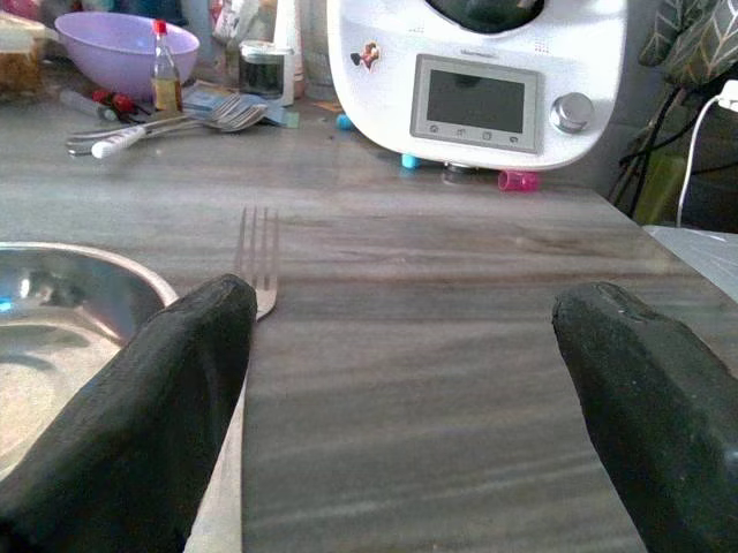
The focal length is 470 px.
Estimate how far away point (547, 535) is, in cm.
14.8
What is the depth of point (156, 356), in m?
0.066
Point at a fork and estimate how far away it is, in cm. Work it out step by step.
Position in the image: (255, 260)
Endpoints: (237, 261), (278, 264)
Size in pixels = sqrt((278 - 237)^2 + (264 - 261)^2) = 41 px
Physical size ≈ 2.3 cm
Depth = focal length * physical size / size in pixels = 470 * 2.3 / 41 = 26.4 cm
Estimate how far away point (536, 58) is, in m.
0.452
